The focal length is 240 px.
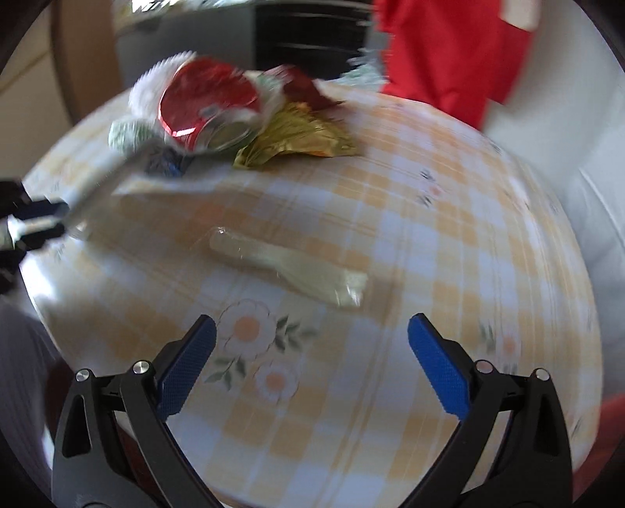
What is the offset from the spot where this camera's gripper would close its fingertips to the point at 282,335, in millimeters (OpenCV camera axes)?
(-20, 17, 15)

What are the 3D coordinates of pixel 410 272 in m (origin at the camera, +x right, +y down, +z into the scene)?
(0.076, 0.017, 0.177)

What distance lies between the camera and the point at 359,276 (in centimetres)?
15.7

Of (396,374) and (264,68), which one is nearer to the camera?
(396,374)

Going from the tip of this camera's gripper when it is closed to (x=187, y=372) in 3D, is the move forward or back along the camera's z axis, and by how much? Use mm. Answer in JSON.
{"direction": "back", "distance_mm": 54}

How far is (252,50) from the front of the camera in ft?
4.701

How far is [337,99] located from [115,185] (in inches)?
14.57

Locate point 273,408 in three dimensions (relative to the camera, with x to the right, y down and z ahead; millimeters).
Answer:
(-23, 92, 118)

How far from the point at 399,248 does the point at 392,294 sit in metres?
0.043

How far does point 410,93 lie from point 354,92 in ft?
0.390

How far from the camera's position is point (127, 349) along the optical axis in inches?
4.82

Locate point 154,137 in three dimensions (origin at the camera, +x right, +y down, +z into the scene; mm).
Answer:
(-149, -106, 170)

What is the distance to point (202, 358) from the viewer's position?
0.089 meters

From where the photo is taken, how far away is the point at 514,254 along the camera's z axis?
0.656 feet

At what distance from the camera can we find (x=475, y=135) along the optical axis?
35.2cm

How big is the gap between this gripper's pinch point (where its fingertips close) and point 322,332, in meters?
0.024

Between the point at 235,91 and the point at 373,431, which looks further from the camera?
the point at 235,91

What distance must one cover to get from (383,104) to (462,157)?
17.6 centimetres

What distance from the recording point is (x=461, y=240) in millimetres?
201

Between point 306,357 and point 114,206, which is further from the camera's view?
point 114,206

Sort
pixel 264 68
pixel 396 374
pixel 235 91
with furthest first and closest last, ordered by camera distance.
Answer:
pixel 264 68 → pixel 235 91 → pixel 396 374

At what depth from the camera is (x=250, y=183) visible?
0.714 feet

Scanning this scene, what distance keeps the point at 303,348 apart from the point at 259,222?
105 millimetres

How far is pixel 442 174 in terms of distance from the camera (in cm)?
25.8

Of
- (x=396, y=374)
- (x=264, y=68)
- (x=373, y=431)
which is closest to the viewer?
(x=373, y=431)

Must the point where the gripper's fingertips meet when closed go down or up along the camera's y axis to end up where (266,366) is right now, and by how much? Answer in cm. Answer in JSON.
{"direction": "down", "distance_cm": 3.4}

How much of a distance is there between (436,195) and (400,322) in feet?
0.508
